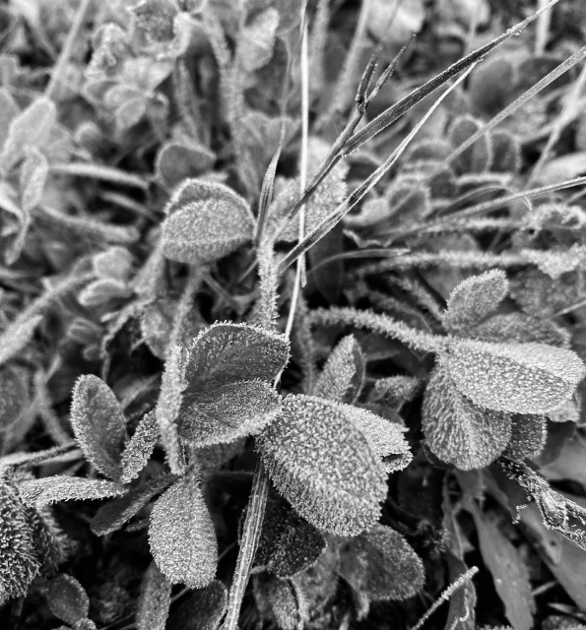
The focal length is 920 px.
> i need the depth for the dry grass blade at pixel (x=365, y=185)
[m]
About 0.134 m.
